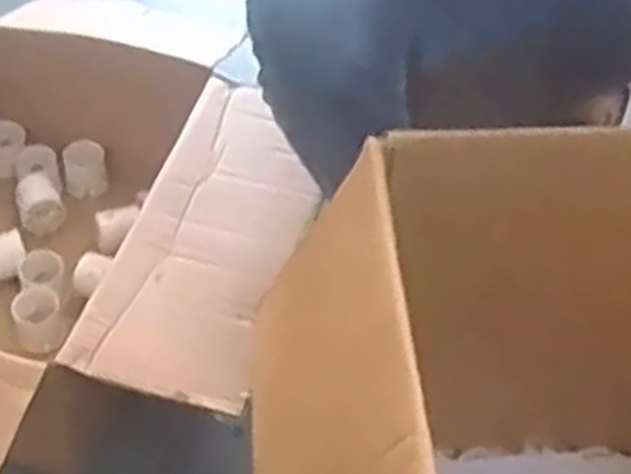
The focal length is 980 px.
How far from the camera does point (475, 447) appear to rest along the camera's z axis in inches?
37.94

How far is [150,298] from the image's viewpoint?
0.879 metres

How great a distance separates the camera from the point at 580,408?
94.5cm

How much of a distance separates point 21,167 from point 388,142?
654mm

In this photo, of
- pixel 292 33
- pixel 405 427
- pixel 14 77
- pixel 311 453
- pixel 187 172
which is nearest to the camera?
pixel 405 427

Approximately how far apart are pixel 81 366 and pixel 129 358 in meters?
0.043

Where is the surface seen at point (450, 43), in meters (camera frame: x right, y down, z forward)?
(0.114, -0.167, 0.870)

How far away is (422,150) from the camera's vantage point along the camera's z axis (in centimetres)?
68.6

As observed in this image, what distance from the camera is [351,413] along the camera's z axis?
586mm

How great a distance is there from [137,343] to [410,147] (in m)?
0.317

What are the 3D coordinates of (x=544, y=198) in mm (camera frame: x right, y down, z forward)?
(165, -28, 754)

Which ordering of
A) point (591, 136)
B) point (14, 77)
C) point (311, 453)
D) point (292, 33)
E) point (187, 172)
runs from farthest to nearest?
point (14, 77) → point (187, 172) → point (292, 33) → point (591, 136) → point (311, 453)

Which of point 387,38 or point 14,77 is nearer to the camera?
point 387,38

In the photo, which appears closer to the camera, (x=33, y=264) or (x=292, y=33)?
(x=292, y=33)

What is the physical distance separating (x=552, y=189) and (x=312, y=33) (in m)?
0.224

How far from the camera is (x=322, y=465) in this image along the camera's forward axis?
2.007 feet

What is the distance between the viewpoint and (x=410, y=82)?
87.6 cm

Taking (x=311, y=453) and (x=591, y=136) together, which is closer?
(x=311, y=453)

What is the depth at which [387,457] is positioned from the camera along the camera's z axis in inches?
21.11

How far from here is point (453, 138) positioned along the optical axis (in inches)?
27.09

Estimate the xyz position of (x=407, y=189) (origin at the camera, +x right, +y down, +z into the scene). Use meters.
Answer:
(0.063, -0.033, 0.705)

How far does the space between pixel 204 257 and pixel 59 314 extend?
239 millimetres

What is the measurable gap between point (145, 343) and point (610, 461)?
0.452 m
